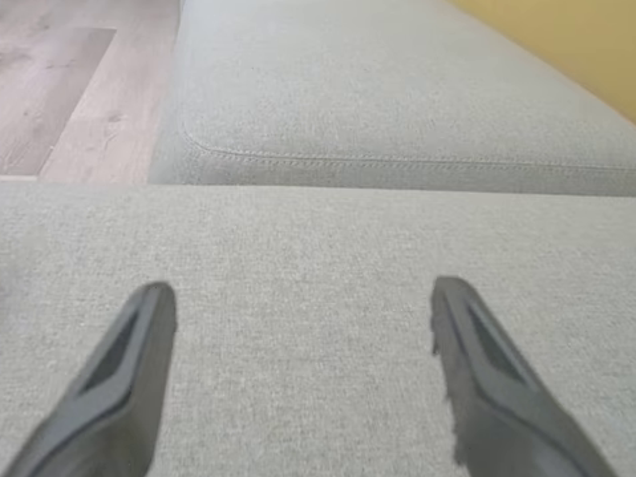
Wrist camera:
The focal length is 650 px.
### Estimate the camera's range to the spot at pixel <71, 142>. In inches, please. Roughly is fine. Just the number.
55

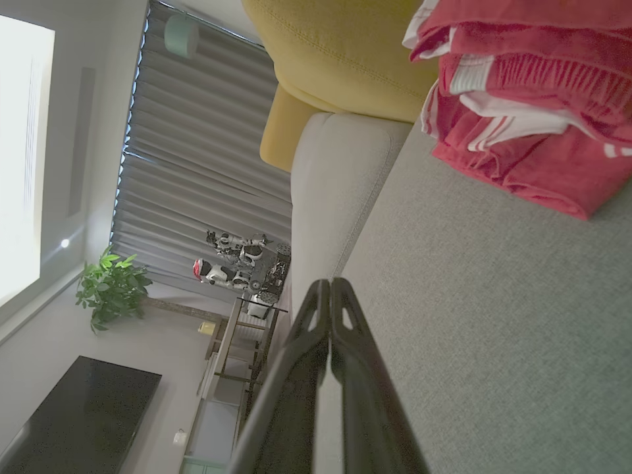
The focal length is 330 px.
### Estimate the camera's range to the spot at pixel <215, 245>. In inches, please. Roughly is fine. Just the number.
148

